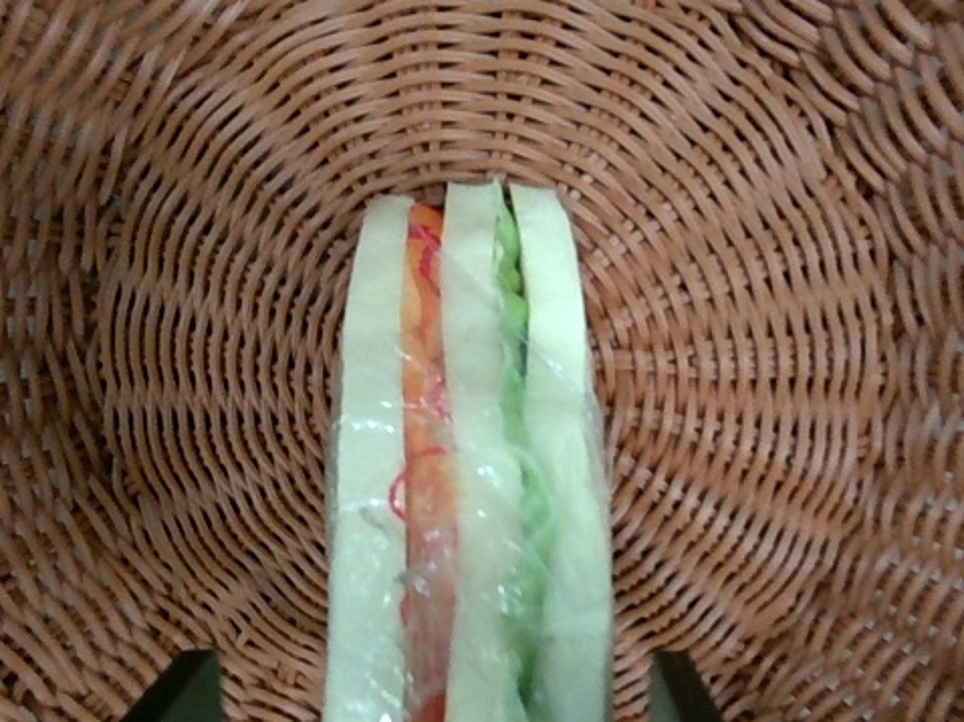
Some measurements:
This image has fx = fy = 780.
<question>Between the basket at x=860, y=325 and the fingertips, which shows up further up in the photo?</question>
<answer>In the photo, the basket at x=860, y=325 appears further up.</answer>
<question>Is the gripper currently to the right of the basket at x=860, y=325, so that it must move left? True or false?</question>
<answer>false</answer>
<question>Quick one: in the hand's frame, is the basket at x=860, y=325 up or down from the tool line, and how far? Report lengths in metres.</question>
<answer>Move the gripper 0.069 m up.</answer>
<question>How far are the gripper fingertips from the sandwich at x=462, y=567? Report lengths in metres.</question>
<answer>0.043 m in a straight line.</answer>
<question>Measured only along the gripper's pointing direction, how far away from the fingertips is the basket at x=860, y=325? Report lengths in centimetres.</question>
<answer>About 4.5 cm along the axis.</answer>
